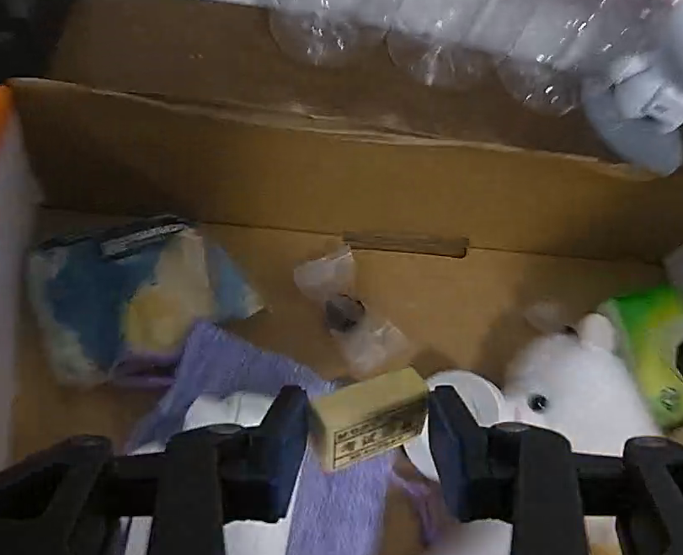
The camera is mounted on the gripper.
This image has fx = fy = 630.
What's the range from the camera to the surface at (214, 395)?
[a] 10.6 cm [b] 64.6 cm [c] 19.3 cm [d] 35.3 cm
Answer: c
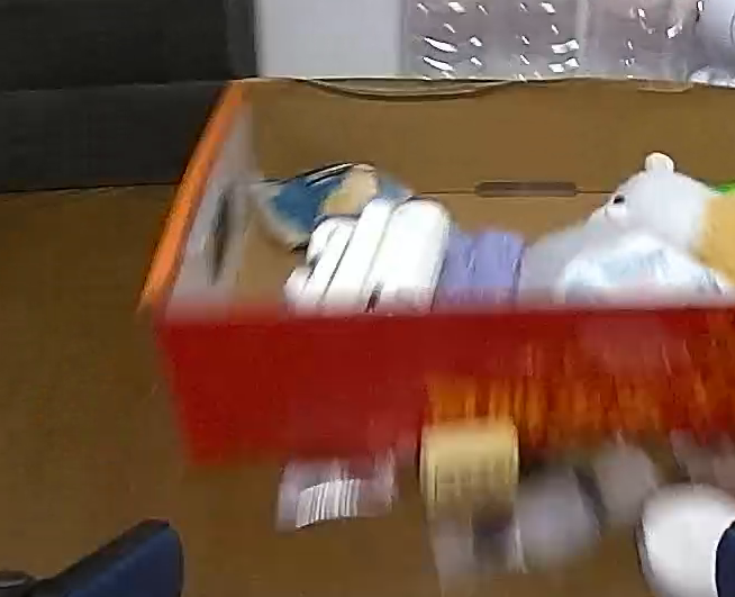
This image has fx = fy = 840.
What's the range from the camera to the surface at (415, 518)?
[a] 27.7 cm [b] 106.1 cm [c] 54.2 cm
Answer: a
